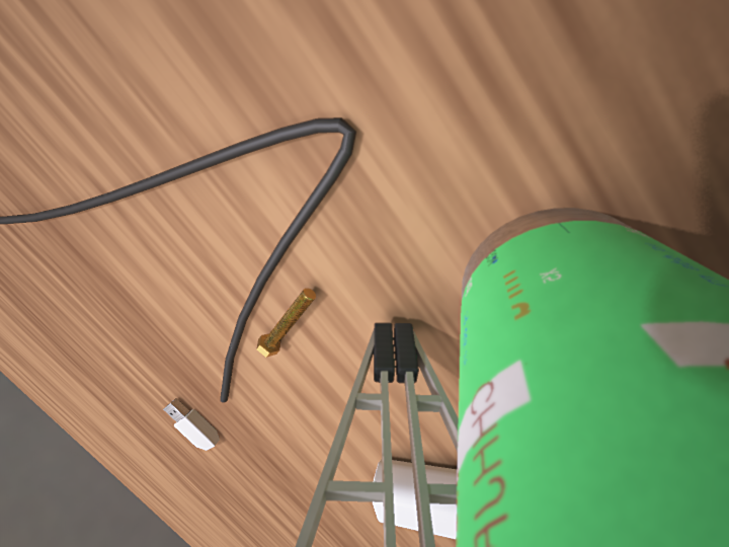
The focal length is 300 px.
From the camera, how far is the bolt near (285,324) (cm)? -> 12.3cm
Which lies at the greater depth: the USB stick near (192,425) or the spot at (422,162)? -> The USB stick near (192,425)
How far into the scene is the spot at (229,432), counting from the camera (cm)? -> 18.4cm
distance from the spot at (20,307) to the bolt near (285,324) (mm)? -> 212mm
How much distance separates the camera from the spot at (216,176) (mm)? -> 112mm
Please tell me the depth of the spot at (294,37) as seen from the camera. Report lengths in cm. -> 8.5cm
